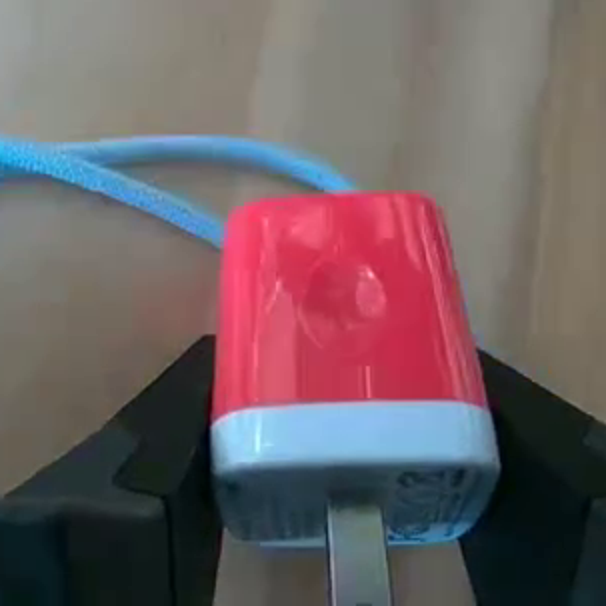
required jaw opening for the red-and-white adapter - 3.0 cm
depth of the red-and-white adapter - 7.0 cm
